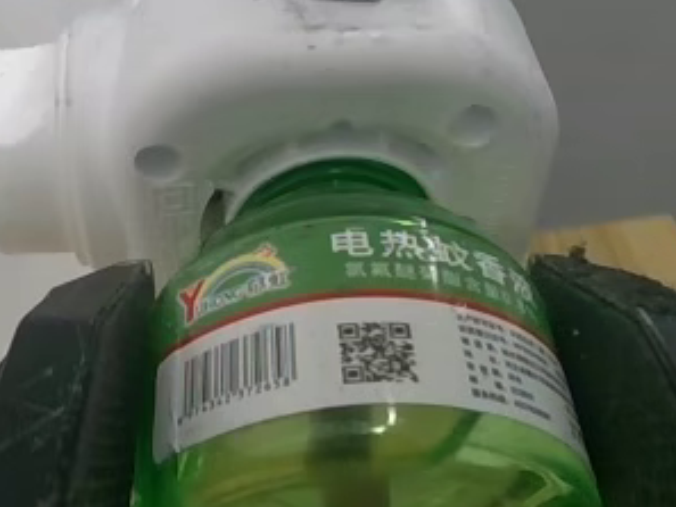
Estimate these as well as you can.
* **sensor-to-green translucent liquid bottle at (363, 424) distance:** 6.8 cm
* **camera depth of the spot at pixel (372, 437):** 6.8 cm
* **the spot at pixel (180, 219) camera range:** 10.4 cm
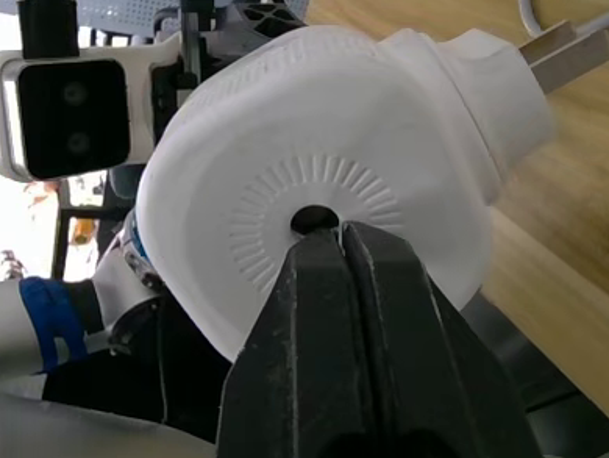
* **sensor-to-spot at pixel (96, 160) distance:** 22.6 cm
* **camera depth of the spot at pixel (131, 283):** 39.6 cm
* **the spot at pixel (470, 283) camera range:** 11.7 cm
